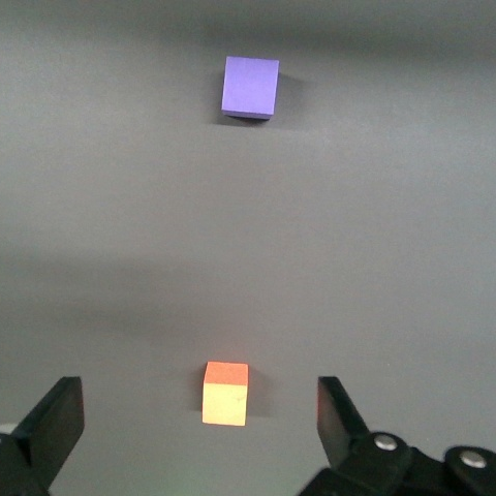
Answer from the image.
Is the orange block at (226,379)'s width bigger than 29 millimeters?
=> Yes.
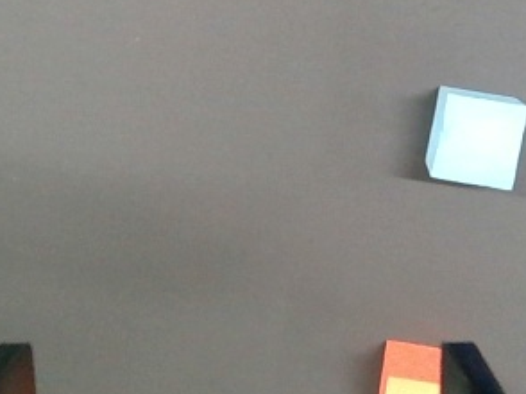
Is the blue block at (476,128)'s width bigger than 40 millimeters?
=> Yes.
